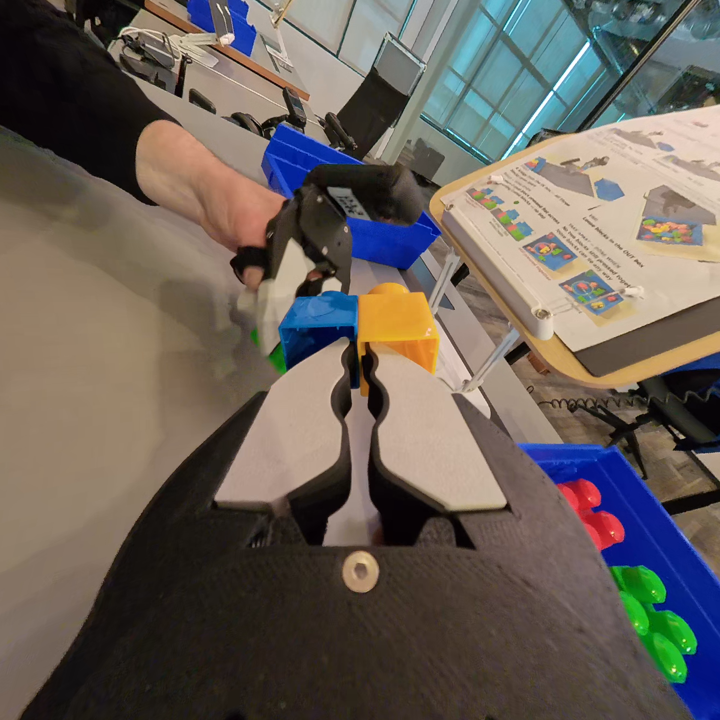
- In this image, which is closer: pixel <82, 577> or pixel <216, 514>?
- Pixel <216, 514>
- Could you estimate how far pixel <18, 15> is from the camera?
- About 9.6 in
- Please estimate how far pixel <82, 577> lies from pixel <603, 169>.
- About 23.4 in
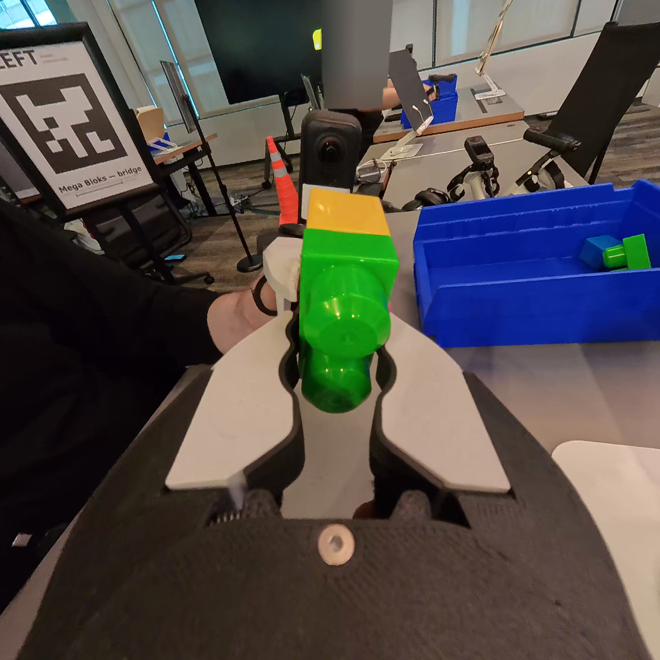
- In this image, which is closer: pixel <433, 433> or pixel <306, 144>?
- Pixel <433, 433>
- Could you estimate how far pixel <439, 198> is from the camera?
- About 31.7 in
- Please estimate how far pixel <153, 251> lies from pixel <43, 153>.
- About 11.1 in
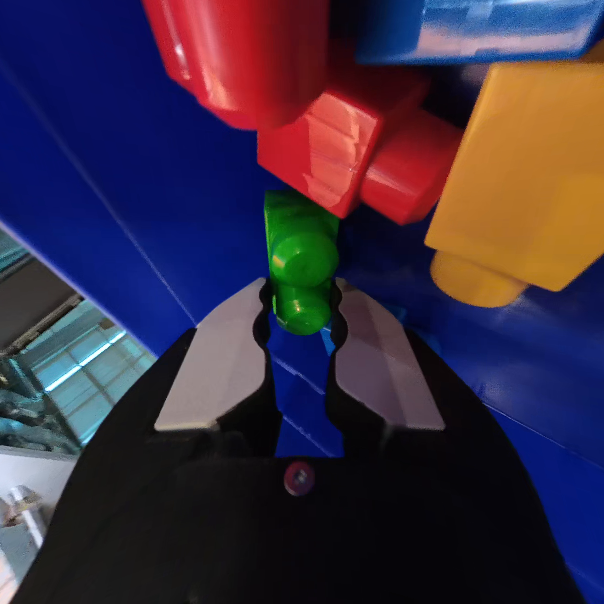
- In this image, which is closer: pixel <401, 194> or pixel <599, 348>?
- Pixel <401, 194>
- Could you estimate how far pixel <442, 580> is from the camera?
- About 1.5 in
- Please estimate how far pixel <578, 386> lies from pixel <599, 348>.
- About 1.0 in
